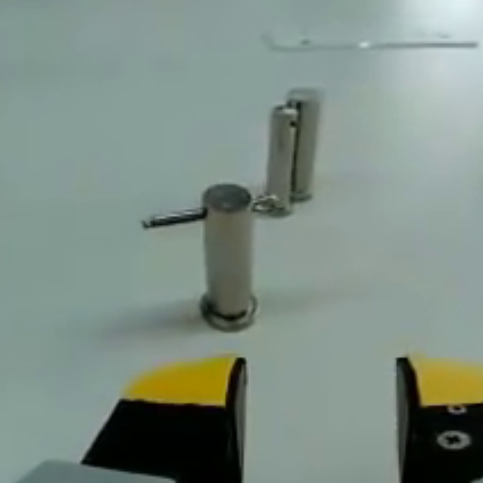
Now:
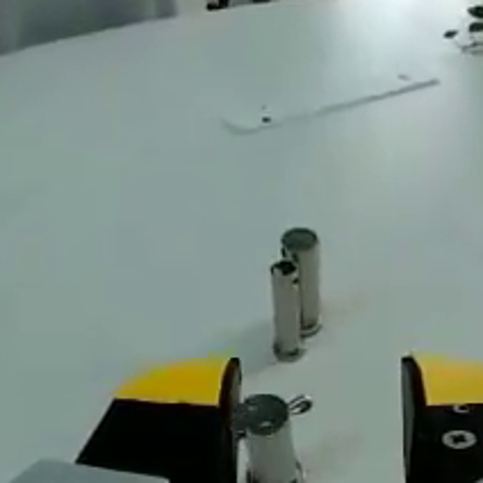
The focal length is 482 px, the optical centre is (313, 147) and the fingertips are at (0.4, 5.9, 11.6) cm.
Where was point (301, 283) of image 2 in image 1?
[299, 134]
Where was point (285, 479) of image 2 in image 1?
[238, 307]
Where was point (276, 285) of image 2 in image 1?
[274, 124]
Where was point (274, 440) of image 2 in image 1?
[233, 229]
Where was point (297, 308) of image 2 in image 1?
[290, 158]
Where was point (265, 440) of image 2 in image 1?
[225, 226]
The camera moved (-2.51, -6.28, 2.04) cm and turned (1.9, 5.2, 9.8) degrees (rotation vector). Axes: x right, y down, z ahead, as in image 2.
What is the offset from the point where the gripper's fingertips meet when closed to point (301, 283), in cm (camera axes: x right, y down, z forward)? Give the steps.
Match in image 1: (299, 134)
Lens distortion: small
Corrected for the turn = (299, 134) rotated by (-1.9, -5.2, -9.8) degrees = (255, 156)
Disparity in y = 156 - 283 = -127 px
Pixels from centre = 156 - 147 = 9 px
Depth = (focal length × move down - pixels from centre × move ahead) / disparity = (482 × (-6.28) - 9 × 2.04) / (-127) = (-3026.96 - 18.36) / (-127) = -3045.32 / (-127) = 24.0 cm
Right of the camera = (x - centre x) × depth / focal length = (301 - 313) × 24.0 / 482 = -0.6 cm
Down from the camera = (y - centre y) × depth / focal length = (283 - 147) × 24.0 / 482 = 6.8 cm
Offset = (right, down, depth) - fingertips = (-0.6, 6.8, 24.0) - (0.4, 5.9, 11.6) = (-1.0, 0.9, 12.4) cm
Would closing now pinch that exact spot? no
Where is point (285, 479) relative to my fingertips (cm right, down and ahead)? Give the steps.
Match in image 1: (238, 307)
Lens distortion: too large to triangulate
Depth by eye ≈ 16.8 cm
Right of the camera ≈ -1.2 cm
Down from the camera ≈ 14.0 cm
Offset = (right, down, depth) - fingertips = (-1.2, 14.0, 16.8) - (0.4, 5.9, 11.6) = (-1.6, 8.1, 5.2) cm
Would closing now pinch that exact spot? no
